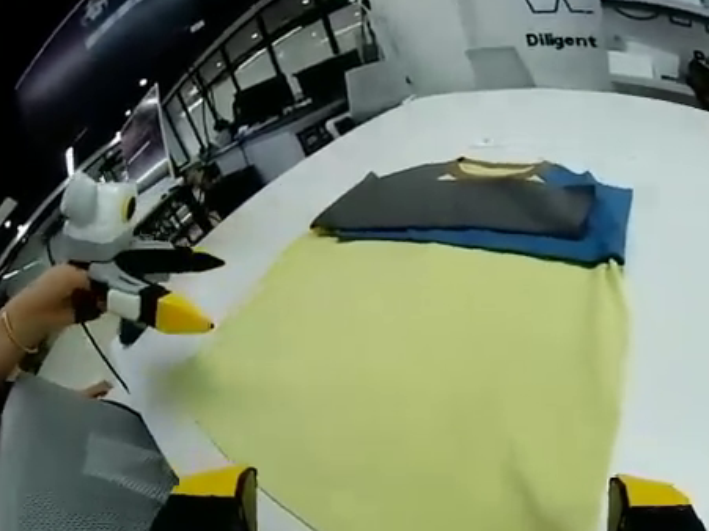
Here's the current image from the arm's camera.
- What's the distance to point column 562, row 365 from the camera position in cm? Roughly is fine. Answer in JSON.
- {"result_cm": 16}
- Point column 440, row 494: more than 7 cm from the lens or not? Answer in JSON.
- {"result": true}
- What distance is point column 246, row 380 from the camera at in cm? Roughly is fine. Answer in JSON.
- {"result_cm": 26}
- Estimate the real-world distance between point column 562, row 365 and point column 246, row 380. [cm] Roughly is fine. Answer in JSON.
- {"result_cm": 24}
- is point column 522, row 225 further away than 10 cm from cam
Answer in JSON.
- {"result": true}
- Taking 8 cm as the threshold, is point column 681, row 242 beyond it from the camera? Answer in JSON.
- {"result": true}
- Length of the straight line joining point column 681, row 242 and point column 522, row 225 in cm? Roughly is fine. Answer in JSON.
- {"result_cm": 16}
- Point column 225, row 294 is how far from the camera in cm? Roughly is fine. Answer in JSON.
- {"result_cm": 40}
